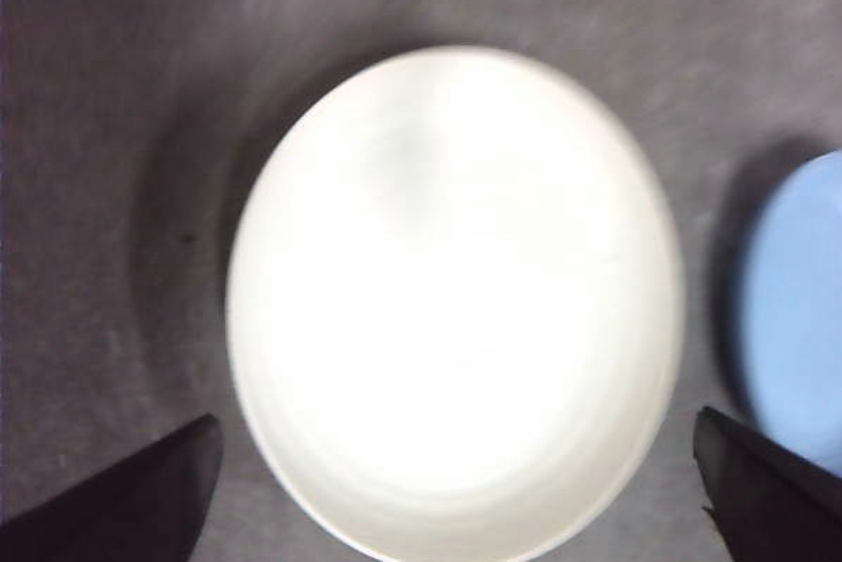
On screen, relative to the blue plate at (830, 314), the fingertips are lower.
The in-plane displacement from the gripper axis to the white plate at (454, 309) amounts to 0.2 inches left and 1.5 inches down.
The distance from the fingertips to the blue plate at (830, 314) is 13.7 inches.
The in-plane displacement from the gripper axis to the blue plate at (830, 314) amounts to 8.8 inches right and 3.5 inches down.
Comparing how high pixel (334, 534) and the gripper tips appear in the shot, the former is lower.
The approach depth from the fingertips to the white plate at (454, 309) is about 5.8 inches.
